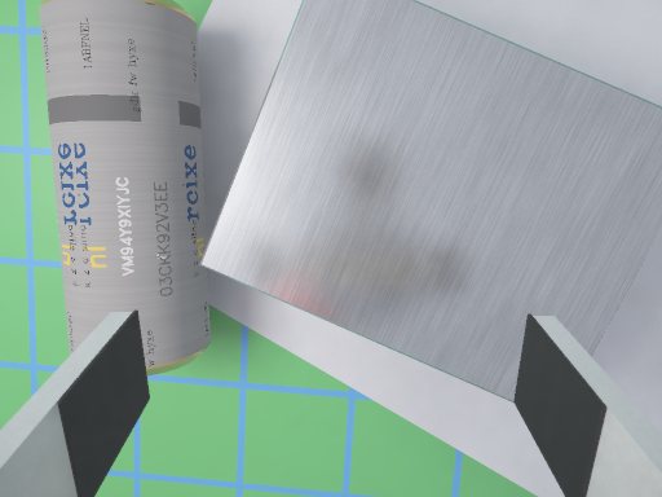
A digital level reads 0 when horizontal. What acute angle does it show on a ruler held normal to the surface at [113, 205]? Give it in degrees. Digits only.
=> 79
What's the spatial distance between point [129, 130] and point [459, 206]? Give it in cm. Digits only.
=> 11
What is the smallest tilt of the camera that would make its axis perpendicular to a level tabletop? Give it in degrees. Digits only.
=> 9
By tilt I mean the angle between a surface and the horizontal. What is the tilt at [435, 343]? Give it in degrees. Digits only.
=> 0
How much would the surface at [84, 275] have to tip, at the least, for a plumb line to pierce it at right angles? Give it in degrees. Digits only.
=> 16
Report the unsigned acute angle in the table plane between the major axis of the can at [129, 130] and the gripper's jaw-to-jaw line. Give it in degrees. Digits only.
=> 89
